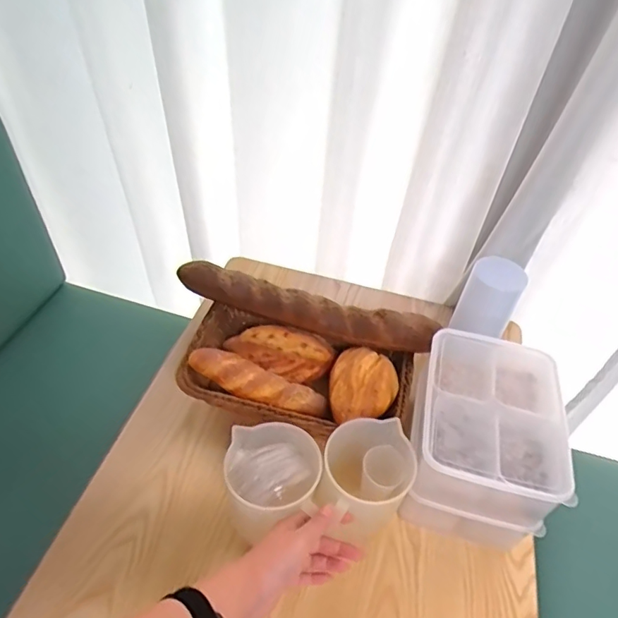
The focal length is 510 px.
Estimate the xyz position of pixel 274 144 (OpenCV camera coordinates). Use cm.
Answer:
(-6.9, -32.7, 101.2)

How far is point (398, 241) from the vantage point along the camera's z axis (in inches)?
38.91

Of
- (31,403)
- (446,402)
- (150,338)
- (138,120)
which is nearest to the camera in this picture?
(446,402)

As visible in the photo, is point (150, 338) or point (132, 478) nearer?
point (132, 478)

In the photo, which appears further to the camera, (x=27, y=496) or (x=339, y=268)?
(x=27, y=496)

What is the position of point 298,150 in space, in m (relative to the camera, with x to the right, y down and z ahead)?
(-0.022, -0.321, 1.034)

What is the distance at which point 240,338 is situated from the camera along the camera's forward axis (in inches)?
33.64

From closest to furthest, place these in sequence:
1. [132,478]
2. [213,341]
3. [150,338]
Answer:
1. [132,478]
2. [213,341]
3. [150,338]

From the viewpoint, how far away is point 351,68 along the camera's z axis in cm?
76.7

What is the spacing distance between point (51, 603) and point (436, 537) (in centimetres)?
49.1

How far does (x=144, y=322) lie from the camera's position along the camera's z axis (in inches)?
69.66

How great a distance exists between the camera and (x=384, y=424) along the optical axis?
25.66 inches

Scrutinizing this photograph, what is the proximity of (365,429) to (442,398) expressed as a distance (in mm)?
110

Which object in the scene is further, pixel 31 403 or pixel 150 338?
pixel 150 338

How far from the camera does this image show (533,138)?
2.534 ft

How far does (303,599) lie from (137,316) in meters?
1.29

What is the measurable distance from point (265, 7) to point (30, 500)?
1.51 m

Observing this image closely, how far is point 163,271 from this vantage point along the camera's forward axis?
1526mm

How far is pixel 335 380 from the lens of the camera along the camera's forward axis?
76.7cm

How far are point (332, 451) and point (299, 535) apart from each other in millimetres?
127

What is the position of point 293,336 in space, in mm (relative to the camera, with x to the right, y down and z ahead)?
(-26, 47, 859)

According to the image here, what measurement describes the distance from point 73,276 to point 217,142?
62.5 cm

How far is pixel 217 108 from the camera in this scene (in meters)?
1.09
